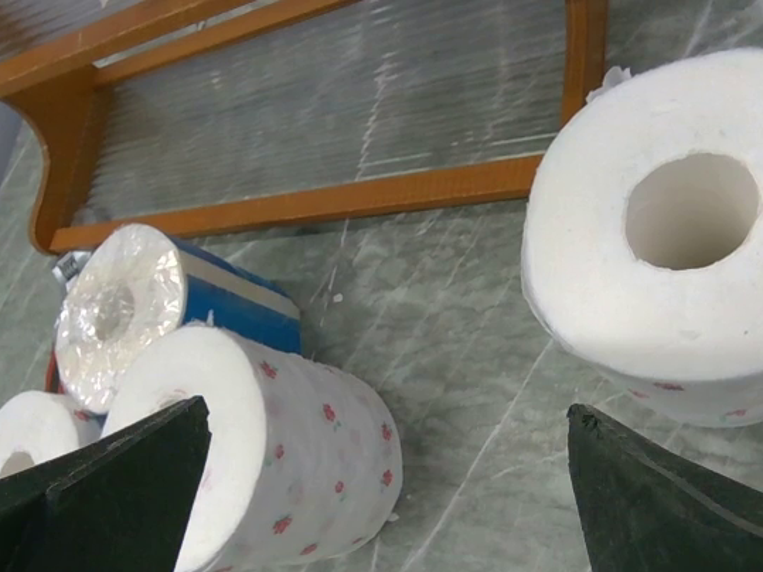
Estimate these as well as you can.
**Question:** Which way should a virtual pan shift the view, left or right, so that the blue-wrapped paper towel roll drifts toward the edge?
**Answer:** right

**Question:** Would the blue-wrapped paper towel roll sit on the left once the photo is rotated through 180 degrees?
**Answer:** no

